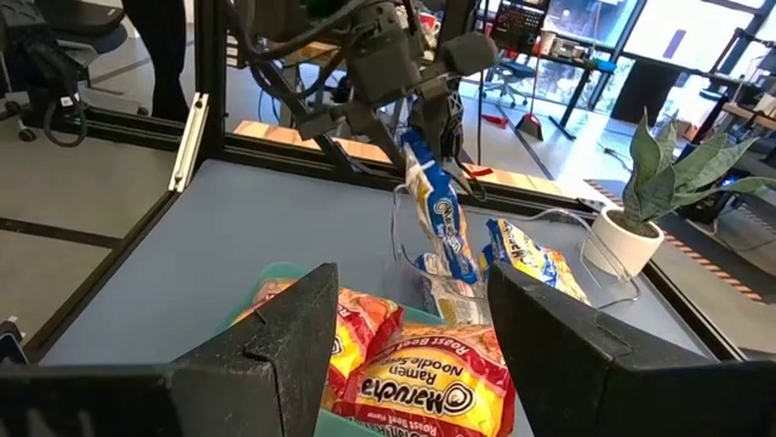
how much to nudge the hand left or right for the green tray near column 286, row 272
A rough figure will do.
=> Left: 4 inches.
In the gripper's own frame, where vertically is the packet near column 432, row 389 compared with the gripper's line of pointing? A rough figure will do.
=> Down: 5 inches.
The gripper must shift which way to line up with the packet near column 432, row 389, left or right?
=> Right.
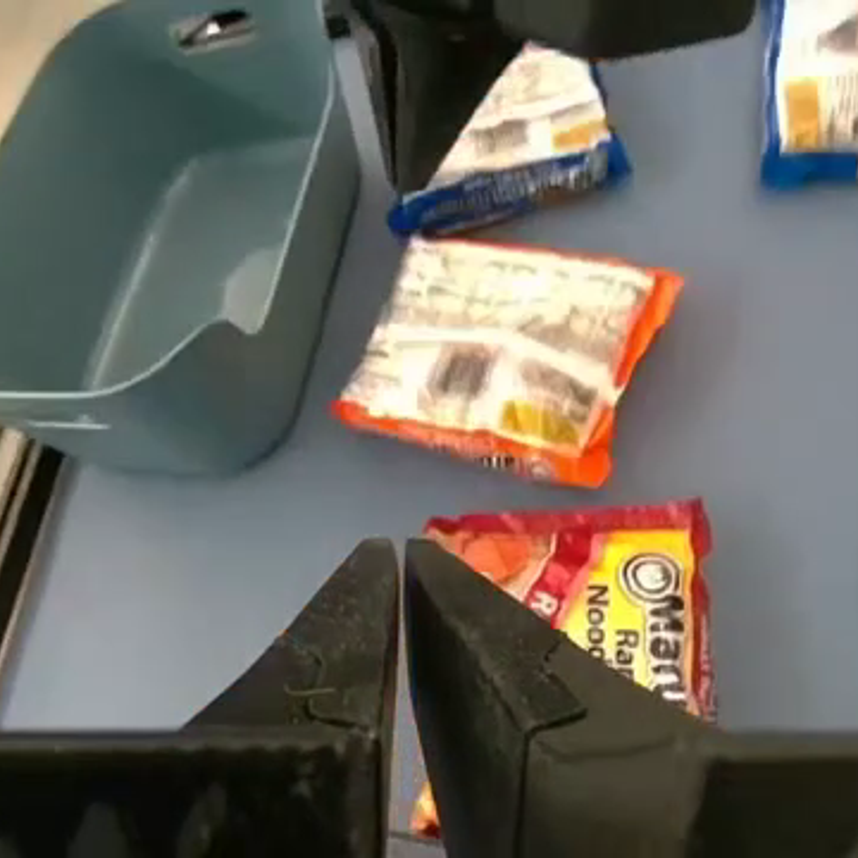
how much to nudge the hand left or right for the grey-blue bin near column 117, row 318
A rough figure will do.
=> Left: 6 inches.
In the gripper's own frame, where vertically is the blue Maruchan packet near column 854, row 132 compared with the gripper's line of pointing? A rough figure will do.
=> Up: 3 inches.
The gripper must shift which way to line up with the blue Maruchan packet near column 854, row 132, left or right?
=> Right.
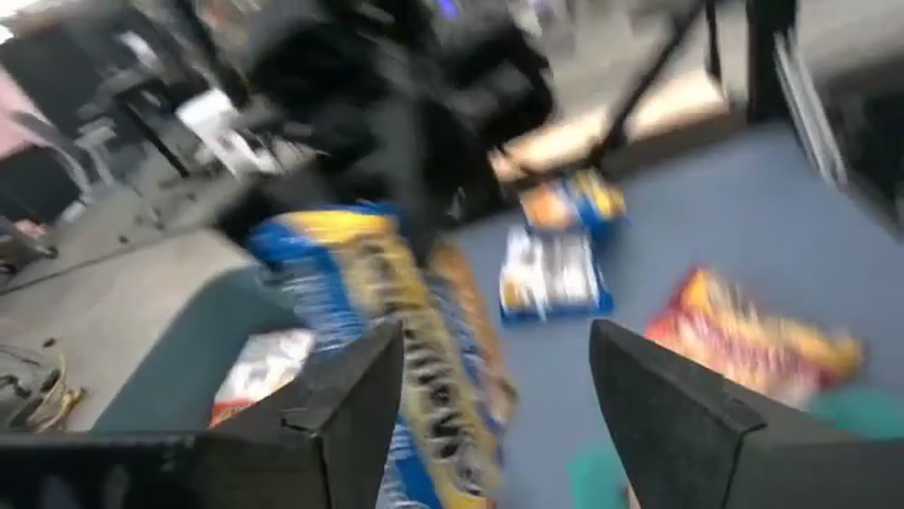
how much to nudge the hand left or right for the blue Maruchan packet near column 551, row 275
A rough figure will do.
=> Right: 3 inches.
